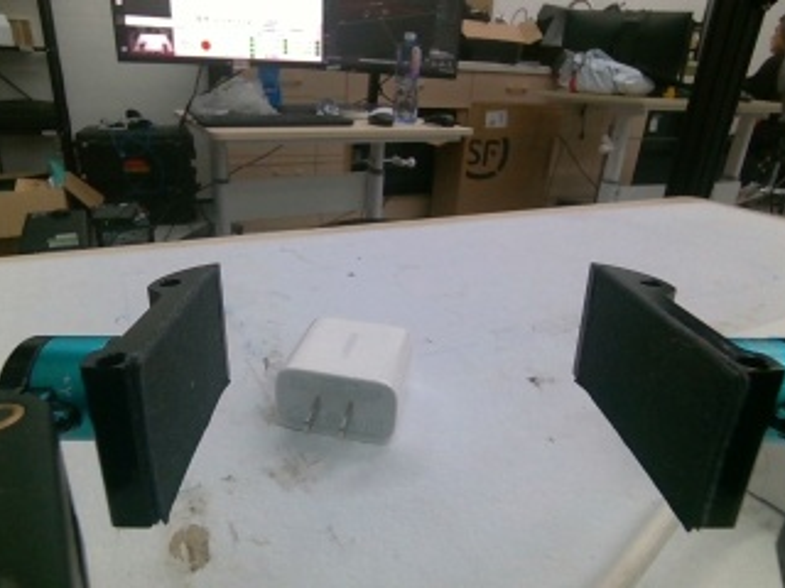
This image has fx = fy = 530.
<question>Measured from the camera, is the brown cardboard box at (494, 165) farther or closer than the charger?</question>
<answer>farther</answer>
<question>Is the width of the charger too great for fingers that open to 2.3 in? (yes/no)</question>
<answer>No.</answer>
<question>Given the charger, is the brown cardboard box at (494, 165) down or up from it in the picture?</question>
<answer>up</answer>
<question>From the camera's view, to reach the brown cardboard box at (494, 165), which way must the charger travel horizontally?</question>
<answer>right</answer>
